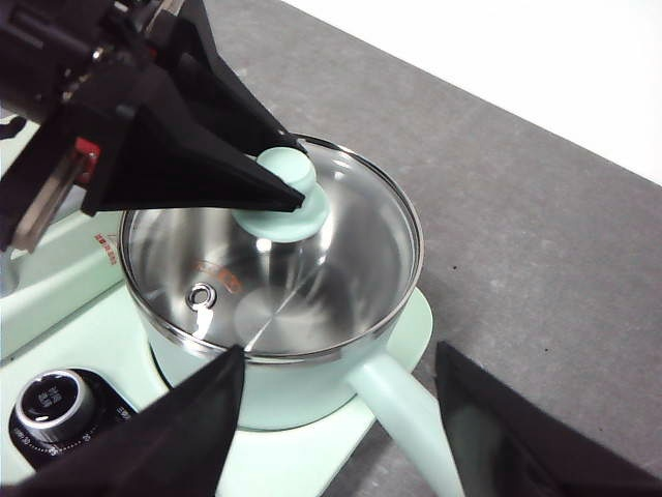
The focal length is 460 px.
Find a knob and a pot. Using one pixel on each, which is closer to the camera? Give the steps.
Knob: pixel (56, 403), depth ≈ 24.2 cm
Pot: pixel (240, 297), depth ≈ 27.2 cm
Compare the depths: 24.2 < 27.2
Closer: knob
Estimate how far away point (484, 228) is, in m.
0.481
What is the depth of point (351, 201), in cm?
27.8
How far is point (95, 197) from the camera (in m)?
0.157
